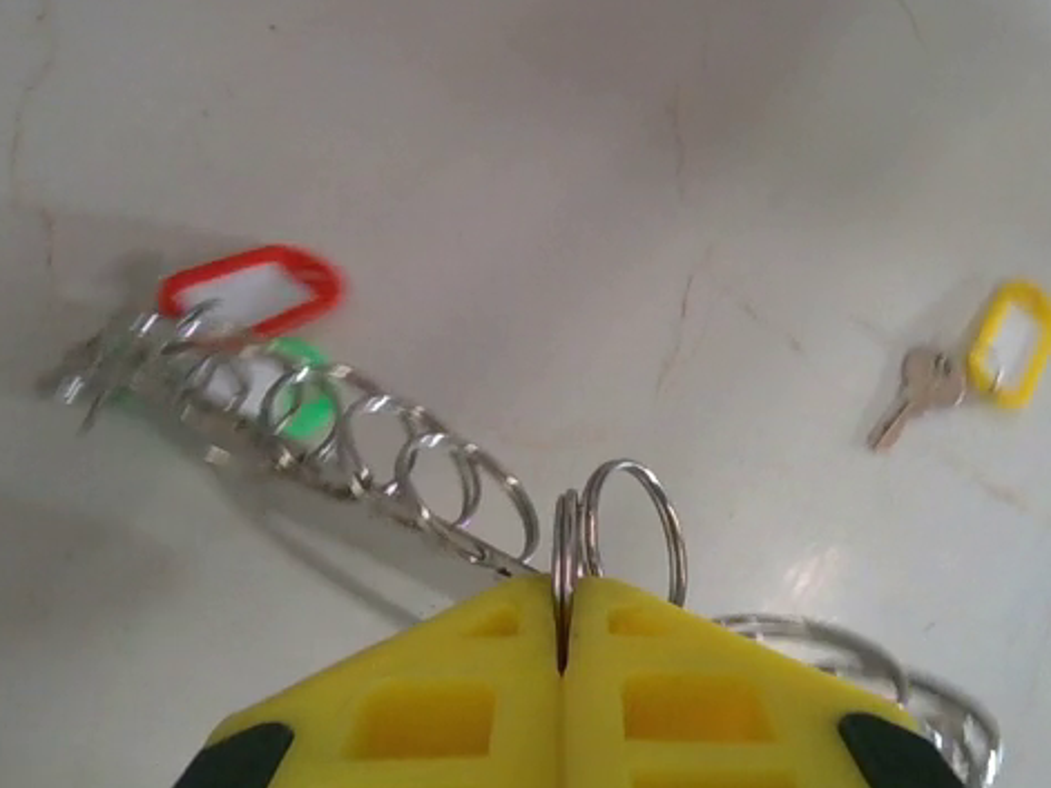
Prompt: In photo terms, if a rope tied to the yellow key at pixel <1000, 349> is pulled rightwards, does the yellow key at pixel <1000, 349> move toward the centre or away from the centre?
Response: Away from the centre

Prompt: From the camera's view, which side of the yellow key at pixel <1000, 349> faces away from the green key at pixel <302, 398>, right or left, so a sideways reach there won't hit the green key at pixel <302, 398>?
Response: Right

